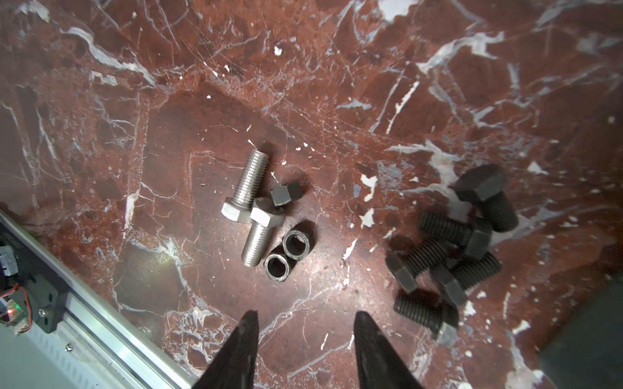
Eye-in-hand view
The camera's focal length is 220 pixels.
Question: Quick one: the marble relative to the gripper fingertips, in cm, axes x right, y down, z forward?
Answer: (5.0, -11.0, 4.4)

